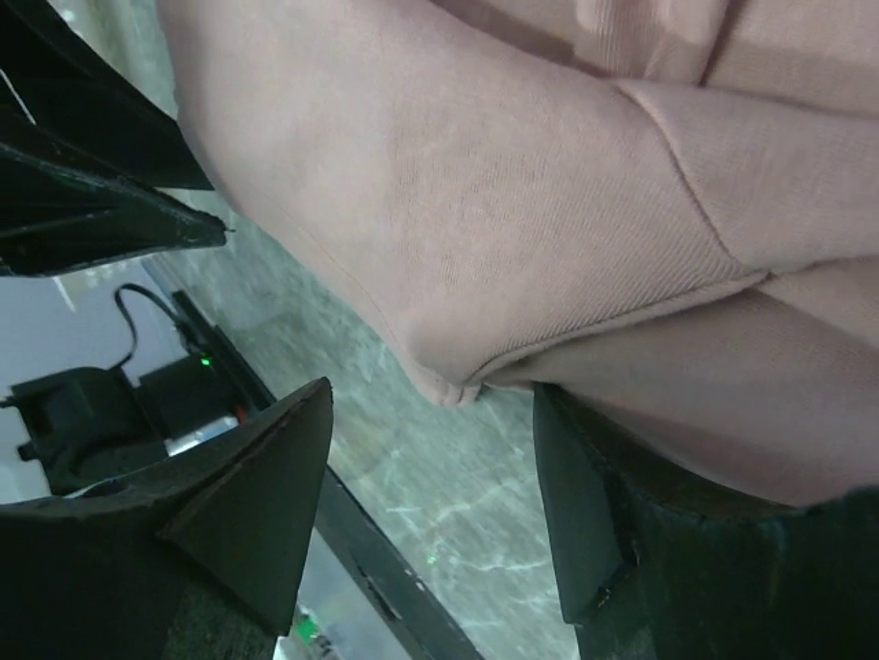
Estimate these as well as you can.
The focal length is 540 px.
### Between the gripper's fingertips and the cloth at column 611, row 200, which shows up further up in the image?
The cloth at column 611, row 200.

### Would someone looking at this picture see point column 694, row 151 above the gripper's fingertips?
Yes.

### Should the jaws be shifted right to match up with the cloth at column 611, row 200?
Yes.

